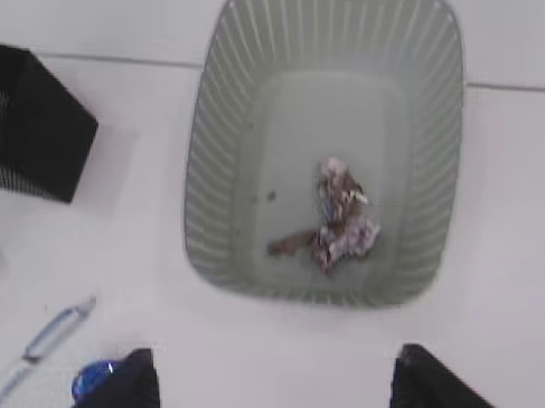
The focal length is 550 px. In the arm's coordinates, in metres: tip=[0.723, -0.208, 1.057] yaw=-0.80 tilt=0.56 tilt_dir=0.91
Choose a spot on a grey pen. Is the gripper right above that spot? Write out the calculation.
Grey pen: pixel (65, 323)
Where the gripper would land: (298, 328)
Error right in the image ~ -0.168 m
Error up in the image ~ 0.007 m
Image right, in the arm's axes = (cos(yaw), sin(yaw)) = (cos(-0.80), sin(-0.80)) = (0.697, -0.717)
Image up, in the arm's axes = (-sin(yaw), cos(yaw)) = (0.717, 0.697)
Move = error right * image right + error up * image up = -0.168 * (0.697, -0.717) + 0.007 * (0.717, 0.697) = (-0.112, 0.125) m
Goal = tip + move = (0.723, -0.208) + (-0.112, 0.125) = (0.611, -0.083) m
Distance to move = sqrt((-0.112)**2 + 0.125**2) = 0.168 m
Lined up (within 0.02 m)? 0.168 >= 0.02, so no
